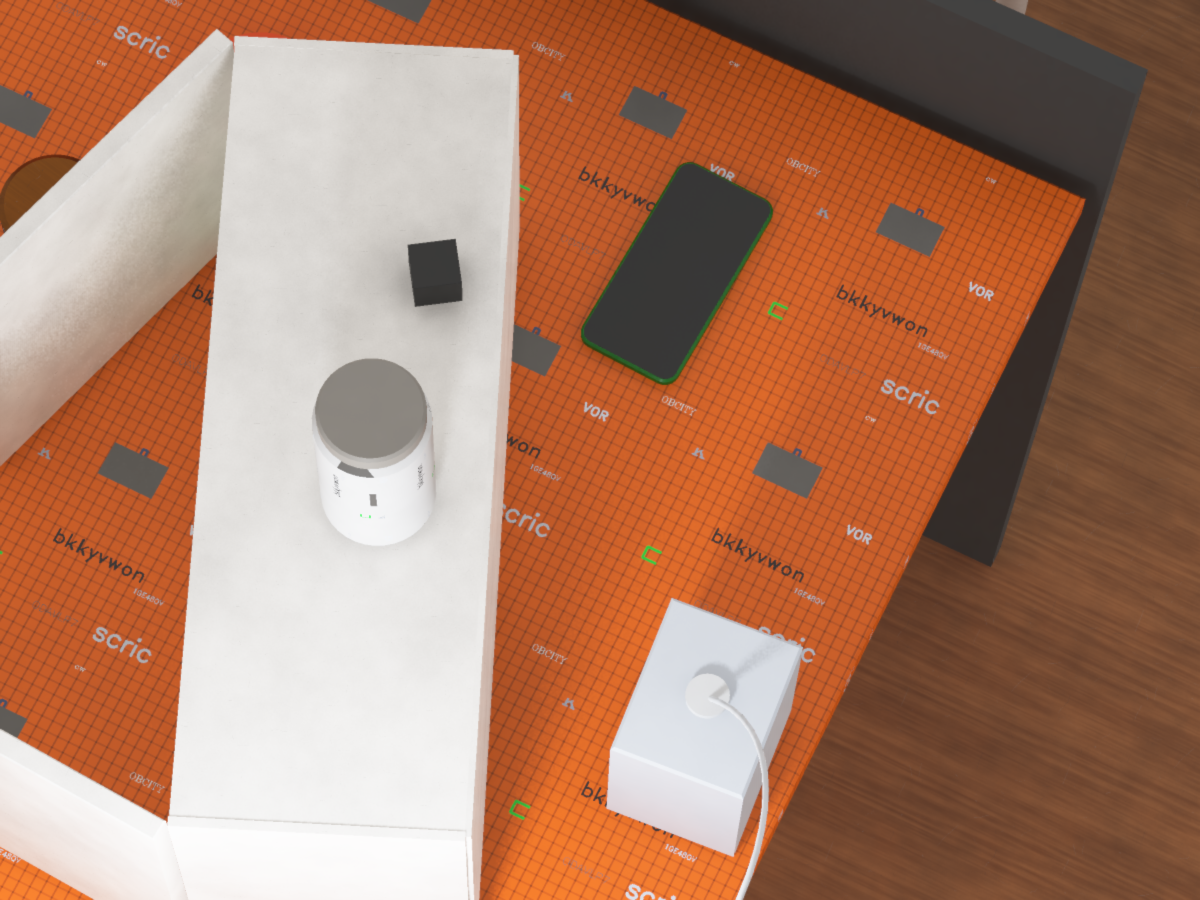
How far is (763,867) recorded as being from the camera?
3792 mm

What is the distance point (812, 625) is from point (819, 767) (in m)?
0.85

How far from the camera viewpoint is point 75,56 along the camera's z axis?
3.13 m

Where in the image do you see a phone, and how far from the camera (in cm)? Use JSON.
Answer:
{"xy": [676, 273], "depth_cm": 306.7}

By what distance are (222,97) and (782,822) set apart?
114.9cm

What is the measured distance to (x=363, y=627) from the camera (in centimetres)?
269.1

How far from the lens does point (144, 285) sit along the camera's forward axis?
3.00 m

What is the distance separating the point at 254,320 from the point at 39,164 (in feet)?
0.96

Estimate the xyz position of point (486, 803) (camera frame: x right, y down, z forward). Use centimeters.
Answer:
(-7.5, 23.4, 294.4)

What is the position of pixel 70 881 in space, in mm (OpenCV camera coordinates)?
(-345, 281, 2903)

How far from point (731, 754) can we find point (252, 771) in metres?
0.33

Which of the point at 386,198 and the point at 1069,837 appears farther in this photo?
the point at 1069,837

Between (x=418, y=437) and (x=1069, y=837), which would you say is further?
(x=1069, y=837)

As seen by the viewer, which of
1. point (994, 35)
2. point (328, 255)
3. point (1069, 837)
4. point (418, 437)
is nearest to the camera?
point (418, 437)

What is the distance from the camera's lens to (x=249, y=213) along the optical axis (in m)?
2.78

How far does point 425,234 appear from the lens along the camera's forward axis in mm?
2780

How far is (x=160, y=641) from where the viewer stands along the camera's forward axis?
2.98 meters

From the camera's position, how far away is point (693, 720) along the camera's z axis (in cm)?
281.7
